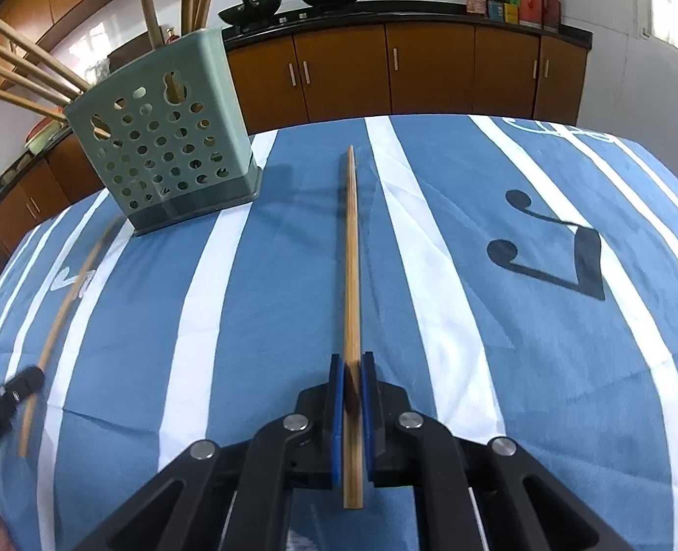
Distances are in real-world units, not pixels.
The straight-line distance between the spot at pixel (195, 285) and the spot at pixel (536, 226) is 23.3 centimeters.
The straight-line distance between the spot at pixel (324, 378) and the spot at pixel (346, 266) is 6.4 centimeters.
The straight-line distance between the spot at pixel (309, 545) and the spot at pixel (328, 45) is 138.7 centimeters.
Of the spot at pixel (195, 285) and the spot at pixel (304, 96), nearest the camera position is the spot at pixel (195, 285).
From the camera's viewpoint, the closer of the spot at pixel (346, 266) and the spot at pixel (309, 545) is the spot at pixel (309, 545).
